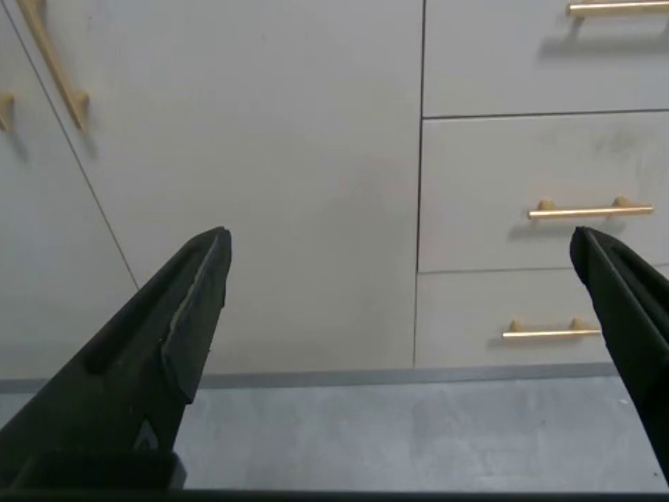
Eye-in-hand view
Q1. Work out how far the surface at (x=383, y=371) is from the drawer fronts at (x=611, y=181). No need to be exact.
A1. Around 460 mm

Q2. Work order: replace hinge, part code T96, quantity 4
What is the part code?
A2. Part code T96

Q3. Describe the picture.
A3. Two dark gripper fingers are in front of closed pale cabinet doors and drawers with gold-coloured bar handles, above a grey floor.

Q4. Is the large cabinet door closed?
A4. Yes, the large cabinet door is closed.

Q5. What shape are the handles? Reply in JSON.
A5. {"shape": "straight bar"}

